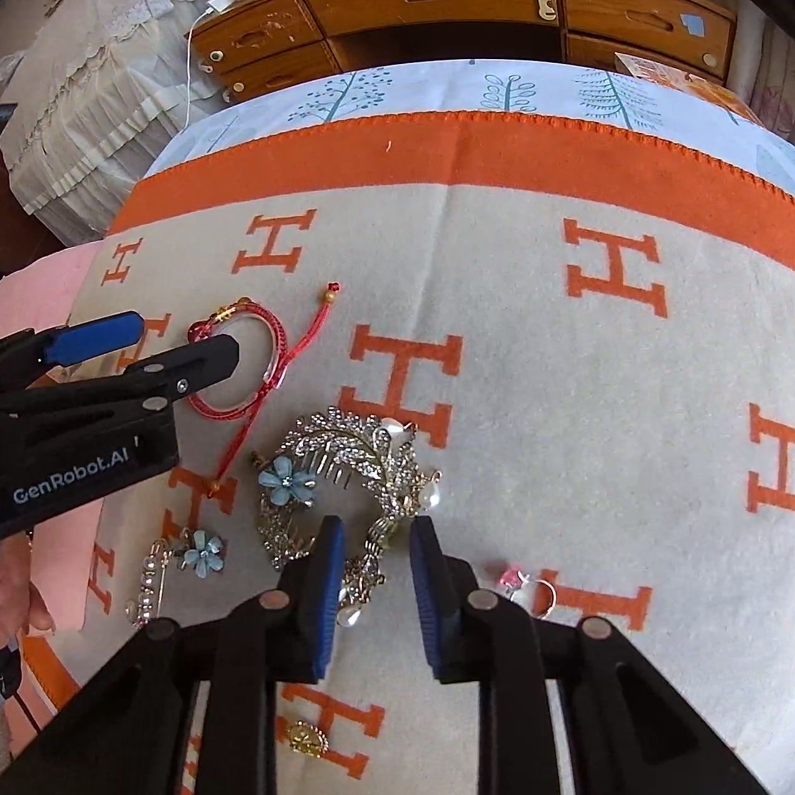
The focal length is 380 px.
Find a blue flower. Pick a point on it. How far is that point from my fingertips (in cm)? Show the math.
Where the fingertips would meet: at (379, 533), depth ≈ 12.9 cm
Blue flower: at (275, 478), depth ≈ 13.6 cm
Ahead = object depth - fingertip depth = 13.6 - 12.9 = 0.7 cm
Right of the fingertips ≈ -3.8 cm
Down from the fingertips ≈ -1.8 cm
Distance = √(ahead² + right² + down²) = √(0.7² + (-3.8)² + (-1.8)²) = 4.3 cm
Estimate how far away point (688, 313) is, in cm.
11.3
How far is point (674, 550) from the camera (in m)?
0.100
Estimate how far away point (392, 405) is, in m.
0.145
